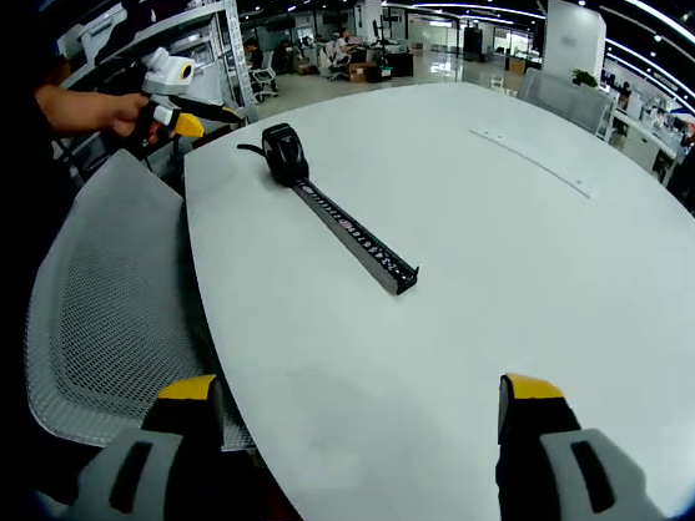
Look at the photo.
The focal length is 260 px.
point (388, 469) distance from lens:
142 mm
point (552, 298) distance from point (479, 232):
116 mm
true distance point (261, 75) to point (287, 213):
4691 mm
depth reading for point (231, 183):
412 mm
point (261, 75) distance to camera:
3543 mm
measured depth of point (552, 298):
211 mm
